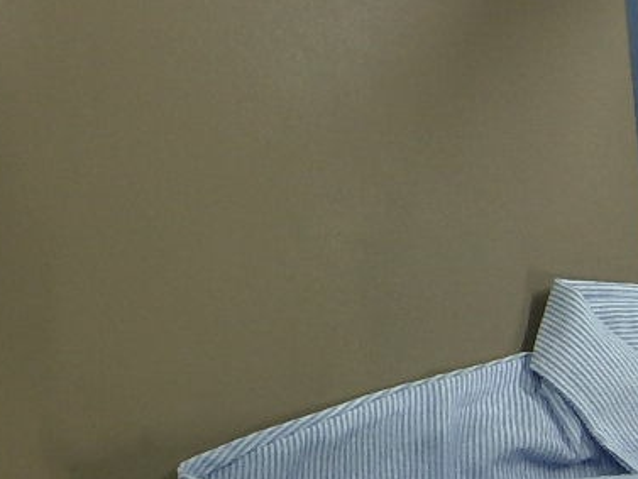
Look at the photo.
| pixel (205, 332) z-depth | 11.6 in |
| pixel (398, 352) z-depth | 12.8 in |
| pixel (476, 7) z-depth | 15.4 in |
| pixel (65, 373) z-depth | 10.7 in |
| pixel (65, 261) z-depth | 11.1 in |
